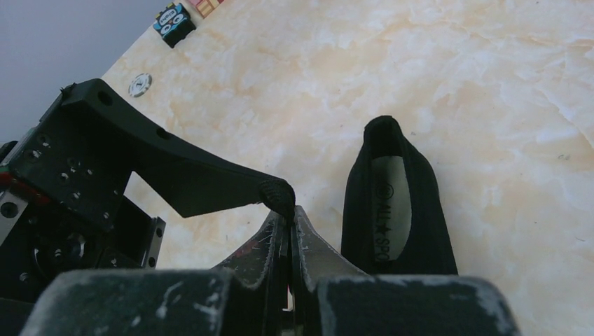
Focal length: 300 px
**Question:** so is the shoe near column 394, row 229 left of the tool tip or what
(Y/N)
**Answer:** N

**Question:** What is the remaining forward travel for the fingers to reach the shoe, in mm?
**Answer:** 31

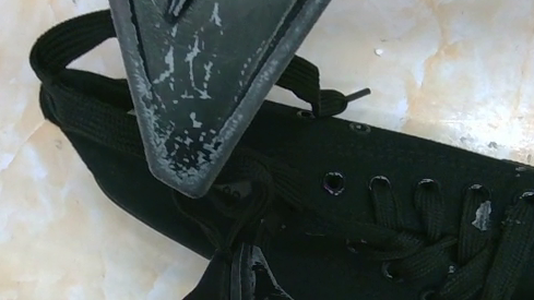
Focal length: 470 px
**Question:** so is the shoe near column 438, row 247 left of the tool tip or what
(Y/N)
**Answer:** N

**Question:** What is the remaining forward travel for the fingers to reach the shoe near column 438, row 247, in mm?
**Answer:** 7

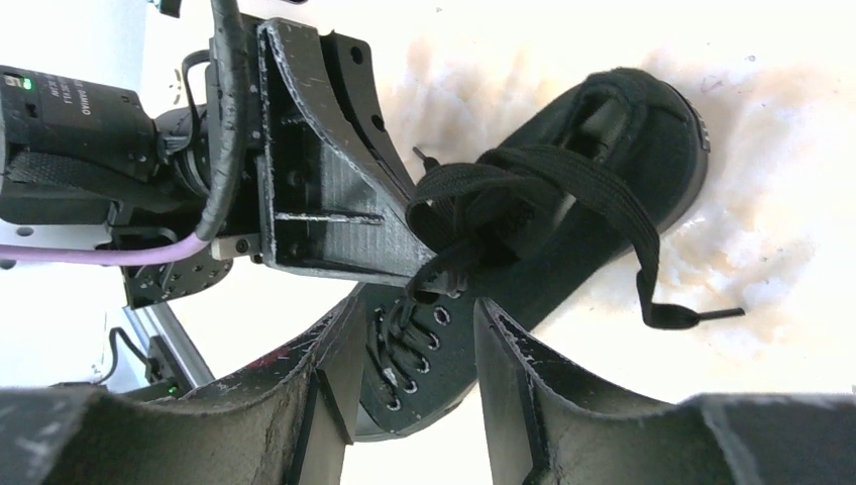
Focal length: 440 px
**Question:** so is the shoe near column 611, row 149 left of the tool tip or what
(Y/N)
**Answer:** N

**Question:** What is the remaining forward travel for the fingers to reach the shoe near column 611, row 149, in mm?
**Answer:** 19

